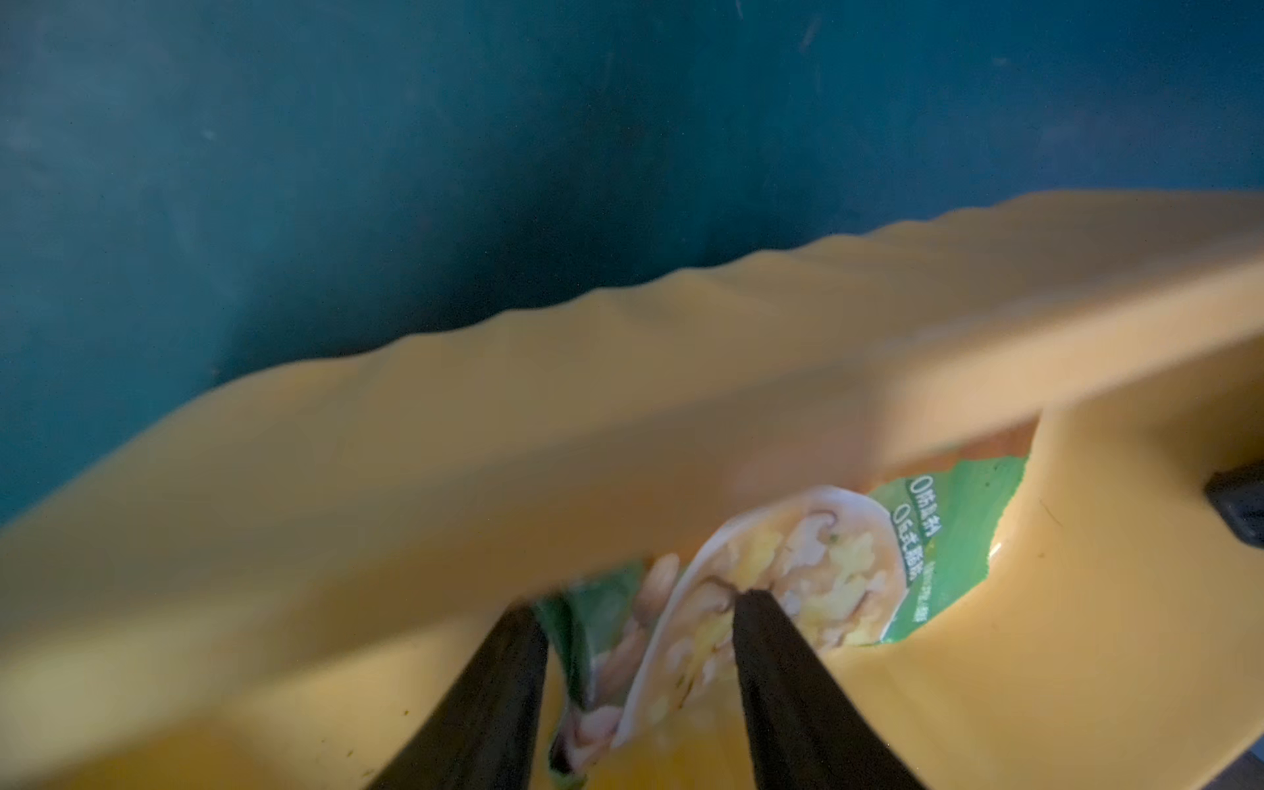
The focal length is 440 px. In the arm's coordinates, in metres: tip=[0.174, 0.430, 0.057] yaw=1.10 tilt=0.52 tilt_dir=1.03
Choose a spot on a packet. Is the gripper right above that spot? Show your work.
Packet: at (871, 561)
Going straight down, the gripper lands at: (634, 626)
Gap right in the image ~ 0.072 m
Gap up in the image ~ -0.013 m (measured in the arm's xy plane; from this camera angle, the point appears above the landing spot)
Image right, in the arm's axes = (cos(yaw), sin(yaw)) = (cos(1.10), sin(1.10)) = (0.454, 0.891)
Image up, in the arm's axes = (-sin(yaw), cos(yaw)) = (-0.891, 0.454)
Move = gap right * image right + gap up * image up = 0.072 * (0.454, 0.891) + (-0.013) * (-0.891, 0.454) = (0.044, 0.058) m
Goal = tip + move = (0.174, 0.430) + (0.044, 0.058) = (0.218, 0.488) m
Distance to move = sqrt(0.044**2 + 0.058**2) = 0.073 m
Lined up (within 0.02 m)? 0.073 >= 0.02, so no
